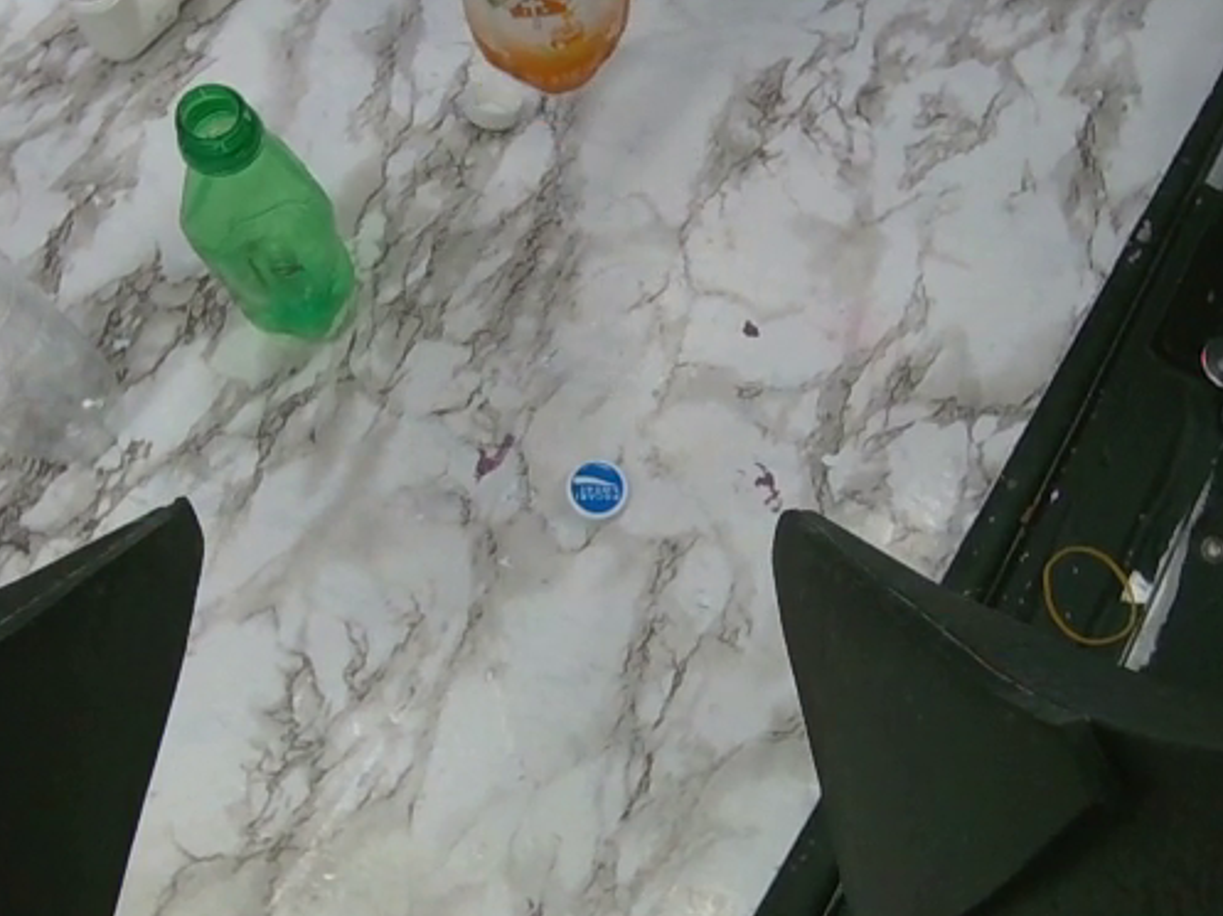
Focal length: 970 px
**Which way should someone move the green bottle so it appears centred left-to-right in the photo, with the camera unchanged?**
Right

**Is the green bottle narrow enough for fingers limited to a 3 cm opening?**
No

